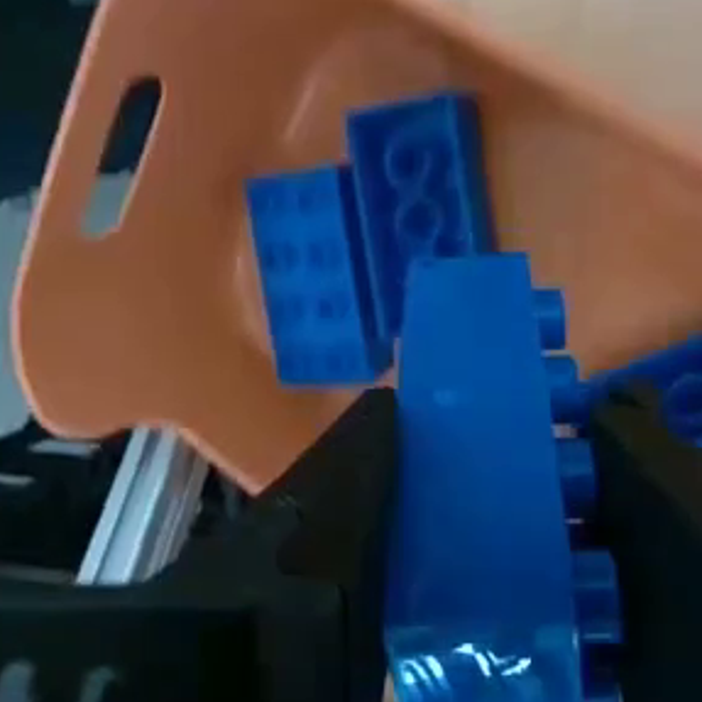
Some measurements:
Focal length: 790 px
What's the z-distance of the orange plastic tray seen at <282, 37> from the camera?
22.4 cm.

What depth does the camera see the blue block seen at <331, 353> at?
24.9 cm.

